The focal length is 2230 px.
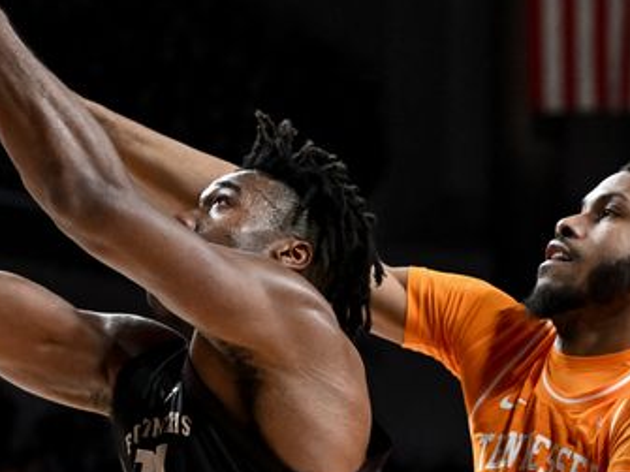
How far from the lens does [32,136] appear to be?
3392 millimetres

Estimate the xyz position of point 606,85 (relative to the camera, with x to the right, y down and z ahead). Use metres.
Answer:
(2.45, -1.26, 18.81)

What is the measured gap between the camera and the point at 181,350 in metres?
4.11

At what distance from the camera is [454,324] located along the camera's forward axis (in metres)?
4.59

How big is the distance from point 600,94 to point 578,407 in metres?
14.8

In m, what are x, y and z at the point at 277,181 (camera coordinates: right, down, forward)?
(-0.07, -0.10, 3.97)

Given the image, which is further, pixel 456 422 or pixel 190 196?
pixel 456 422

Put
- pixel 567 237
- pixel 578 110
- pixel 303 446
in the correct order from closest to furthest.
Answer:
pixel 303 446, pixel 567 237, pixel 578 110

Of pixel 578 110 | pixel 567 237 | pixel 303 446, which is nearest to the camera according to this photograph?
pixel 303 446

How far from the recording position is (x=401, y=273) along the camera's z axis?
15.4 ft

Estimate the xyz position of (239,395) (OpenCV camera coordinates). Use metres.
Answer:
(-0.12, 0.26, 3.69)

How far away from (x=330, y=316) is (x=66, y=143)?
549 mm

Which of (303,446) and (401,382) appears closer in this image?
(303,446)

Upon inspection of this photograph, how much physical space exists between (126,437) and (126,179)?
574 millimetres

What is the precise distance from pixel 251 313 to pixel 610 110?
15622 millimetres

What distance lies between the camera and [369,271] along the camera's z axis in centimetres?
402

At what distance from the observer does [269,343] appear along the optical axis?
11.7ft

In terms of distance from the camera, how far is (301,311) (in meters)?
3.60

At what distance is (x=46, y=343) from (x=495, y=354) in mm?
966

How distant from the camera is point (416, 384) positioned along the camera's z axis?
22.0 metres

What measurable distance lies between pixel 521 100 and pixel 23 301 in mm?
15748

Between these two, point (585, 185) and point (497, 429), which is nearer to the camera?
point (497, 429)

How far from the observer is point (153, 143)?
14.6 ft
